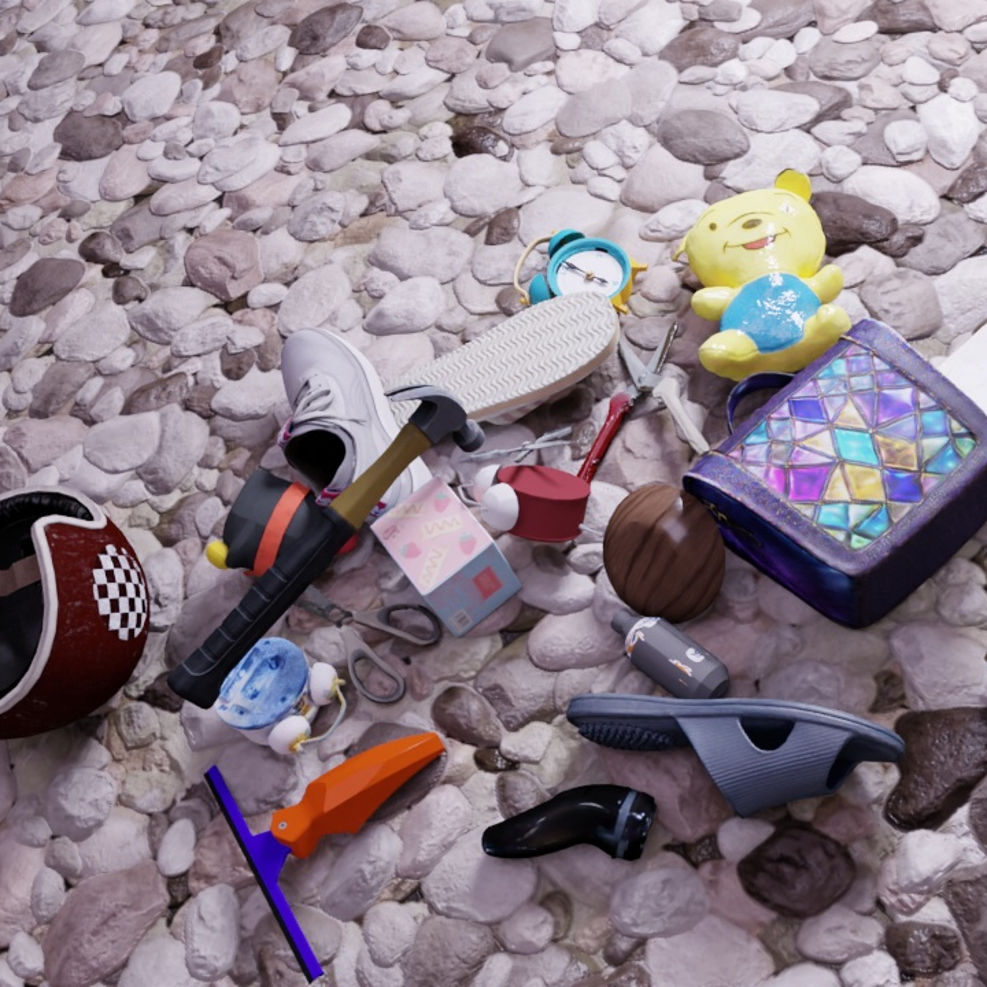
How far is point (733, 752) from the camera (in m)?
0.921
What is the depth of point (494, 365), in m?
1.203
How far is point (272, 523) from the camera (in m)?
1.125
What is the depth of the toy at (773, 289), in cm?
118.2
